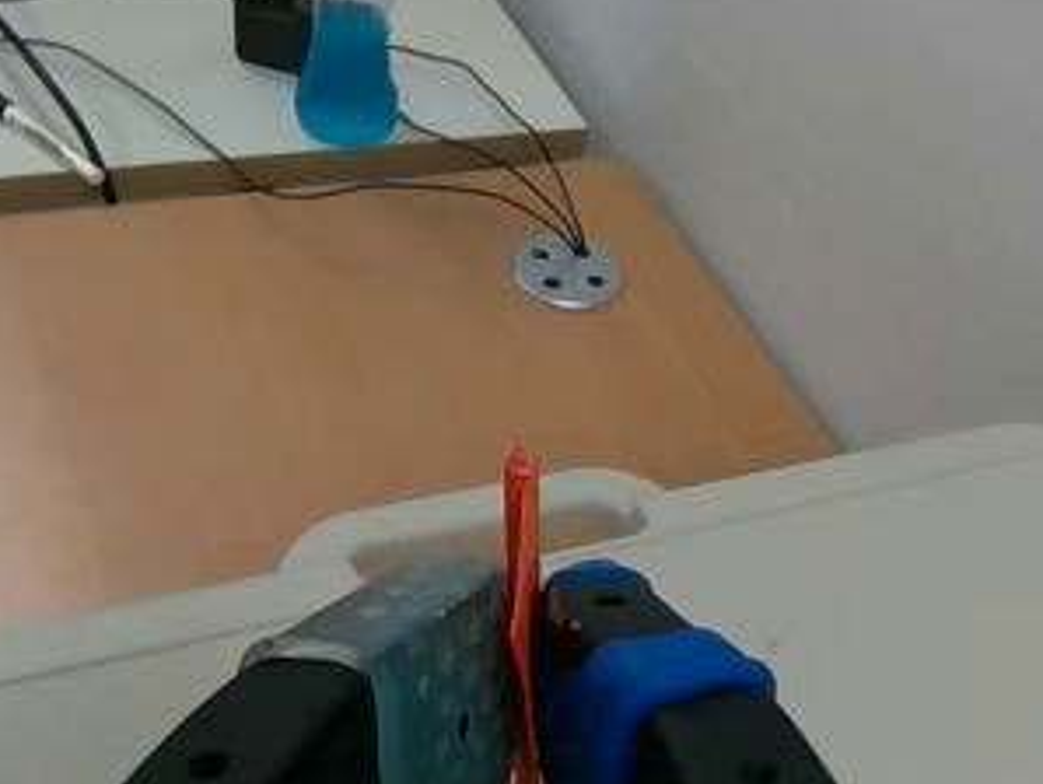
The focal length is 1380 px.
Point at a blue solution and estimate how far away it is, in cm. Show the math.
Pixel: (344, 92)
Opposite edges: (348, 1), (348, 145)
Size in pixels = 145 - 1 = 144 px
True size ≈ 9.3 cm
Depth = focal length × true size / size in pixels = 1380 × 9.3 / 144 = 89.1 cm
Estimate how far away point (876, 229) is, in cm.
79.5
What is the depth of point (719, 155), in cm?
91.3
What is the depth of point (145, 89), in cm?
92.0
